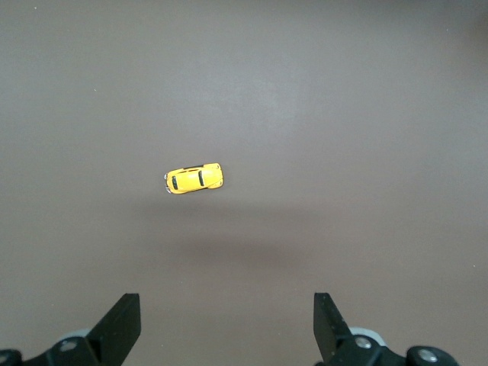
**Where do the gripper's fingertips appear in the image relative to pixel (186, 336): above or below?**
above

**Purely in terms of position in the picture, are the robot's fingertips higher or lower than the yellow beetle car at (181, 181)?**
lower

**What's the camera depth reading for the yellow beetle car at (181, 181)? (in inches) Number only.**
21.3

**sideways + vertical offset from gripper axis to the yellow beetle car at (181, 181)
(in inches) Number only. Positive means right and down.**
[-4.3, -1.5]

